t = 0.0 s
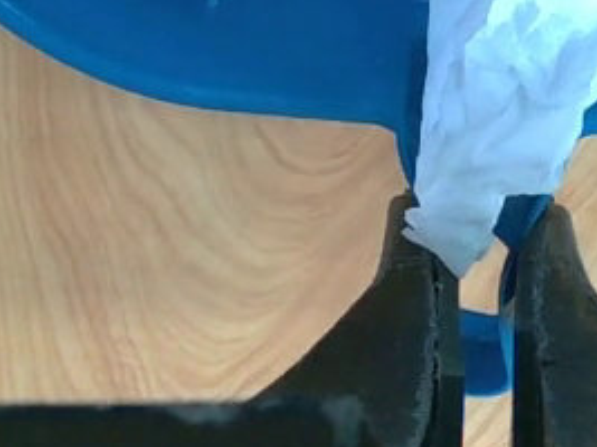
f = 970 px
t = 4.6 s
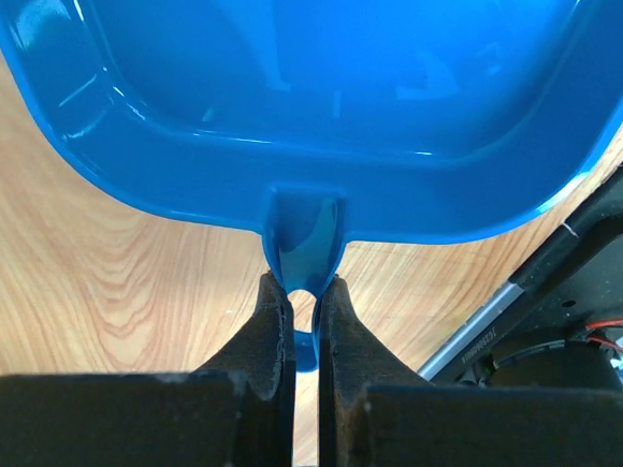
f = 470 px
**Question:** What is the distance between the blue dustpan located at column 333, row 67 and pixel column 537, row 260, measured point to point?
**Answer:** Approx. 0.136 meters.

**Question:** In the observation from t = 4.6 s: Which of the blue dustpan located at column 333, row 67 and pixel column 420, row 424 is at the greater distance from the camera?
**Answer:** The blue dustpan located at column 333, row 67.

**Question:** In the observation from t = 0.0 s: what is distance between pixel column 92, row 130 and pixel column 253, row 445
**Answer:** Approx. 0.143 meters.

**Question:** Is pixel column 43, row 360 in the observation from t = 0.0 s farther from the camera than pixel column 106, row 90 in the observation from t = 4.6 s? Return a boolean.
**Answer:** True

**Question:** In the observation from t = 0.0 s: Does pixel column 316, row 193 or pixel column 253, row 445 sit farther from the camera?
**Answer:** Pixel column 316, row 193.

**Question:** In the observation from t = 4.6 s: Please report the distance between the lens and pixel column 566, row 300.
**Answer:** Approx. 0.214 meters.

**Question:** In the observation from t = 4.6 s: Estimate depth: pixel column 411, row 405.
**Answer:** Approx. 0.033 meters.

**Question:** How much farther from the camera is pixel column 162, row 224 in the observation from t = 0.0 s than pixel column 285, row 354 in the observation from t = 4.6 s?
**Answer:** 0.105 meters.

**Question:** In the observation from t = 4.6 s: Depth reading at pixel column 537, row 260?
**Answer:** Approx. 0.199 meters.

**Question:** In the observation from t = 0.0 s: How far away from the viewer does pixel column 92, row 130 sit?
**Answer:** Approx. 0.173 meters.

